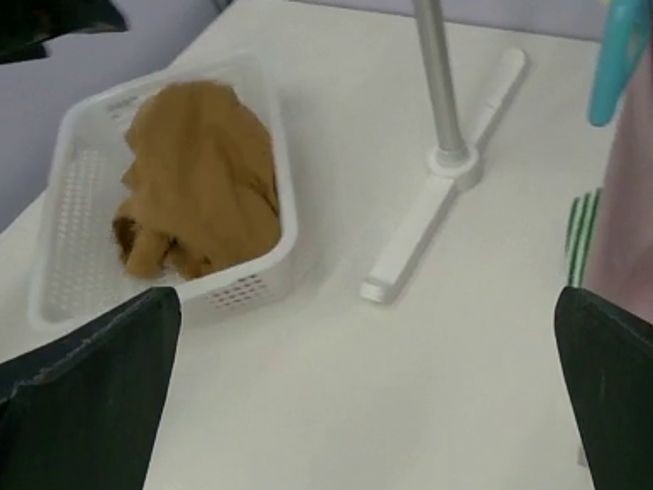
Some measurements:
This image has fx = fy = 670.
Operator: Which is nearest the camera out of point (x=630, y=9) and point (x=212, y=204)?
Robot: point (x=630, y=9)
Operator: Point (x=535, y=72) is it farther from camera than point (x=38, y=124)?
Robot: no
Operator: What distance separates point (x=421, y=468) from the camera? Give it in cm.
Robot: 53.7cm
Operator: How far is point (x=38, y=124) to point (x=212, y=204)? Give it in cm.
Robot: 38.1cm
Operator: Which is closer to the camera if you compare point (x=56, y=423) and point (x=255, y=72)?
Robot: point (x=56, y=423)
